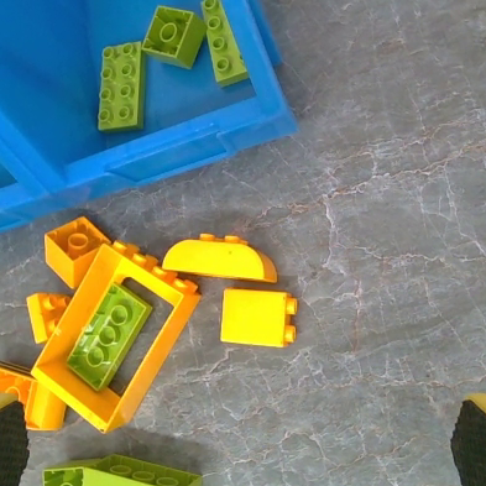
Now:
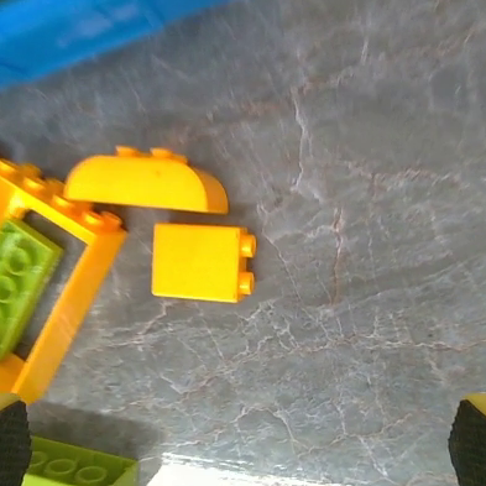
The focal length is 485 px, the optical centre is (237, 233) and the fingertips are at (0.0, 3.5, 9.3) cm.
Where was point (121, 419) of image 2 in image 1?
[190, 441]
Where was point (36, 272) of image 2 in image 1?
[131, 324]
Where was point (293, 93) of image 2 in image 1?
[324, 198]
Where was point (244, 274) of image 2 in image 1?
[289, 327]
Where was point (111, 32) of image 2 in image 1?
[200, 157]
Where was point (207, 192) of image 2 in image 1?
[264, 266]
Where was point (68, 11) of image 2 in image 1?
[175, 144]
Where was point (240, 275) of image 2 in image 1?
[286, 327]
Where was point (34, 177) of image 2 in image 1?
[138, 253]
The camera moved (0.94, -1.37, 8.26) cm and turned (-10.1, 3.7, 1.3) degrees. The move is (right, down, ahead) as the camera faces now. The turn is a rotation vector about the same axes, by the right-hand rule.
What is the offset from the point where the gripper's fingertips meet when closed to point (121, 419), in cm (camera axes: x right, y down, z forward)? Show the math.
In image 1: (190, 441)
Lens distortion: small
Without the rotation = (190, 441) rotated by (10.1, -3.7, -1.3) degrees = (165, 348)
Parallax in y = 348 - 419 = -71 px
Pixels from centre = 348 - 233 = 115 px
Depth = (focal length × move down - pixels from centre × move ahead) / parallax = (485 × (-1.37) - 115 × 8.26) / (-71) = (-664.45 - 949.9) / (-71) = -1614.35 / (-71) = 22.7 cm
Right of the camera = (x - centre x) × depth / focal length = (121 - 237) × 22.7 / 485 = -5.4 cm
Down from the camera = (y - centre y) × depth / focal length = (419 - 233) × 22.7 / 485 = 8.7 cm
Offset = (right, down, depth) - fingertips = (-5.4, 8.7, 22.7) - (0.0, 3.5, 9.3) = (-5.4, 5.2, 13.4) cm
Between the fingers? no
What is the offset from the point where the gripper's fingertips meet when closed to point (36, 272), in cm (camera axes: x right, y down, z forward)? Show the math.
In image 1: (131, 324)
Lens distortion: small
Without the rotation = (131, 324) rotated by (10.1, -3.7, -1.3) degrees = (101, 241)
Parallax in x = 101 - 36 = 65 px
Pixels from centre = 101 - 237 = -136 px
Depth = (focal length × move right - pixels from centre × move ahead) / parallax = (485 × 0.94 - (-136) × 8.26) / 65 = (455.9 - (-1123.36)) / 65 = 1579.26 / 65 = 24.3 cm
Right of the camera = (x - centre x) × depth / focal length = (36 - 237) × 24.3 / 485 = -10.1 cm
Down from the camera = (y - centre y) × depth / focal length = (272 - 233) × 24.3 / 485 = 2.0 cm
Offset = (right, down, depth) - fingertips = (-10.1, 2.0, 24.3) - (0.0, 3.5, 9.3) = (-10.1, -1.5, 15.0) cm
Between the fingers? no
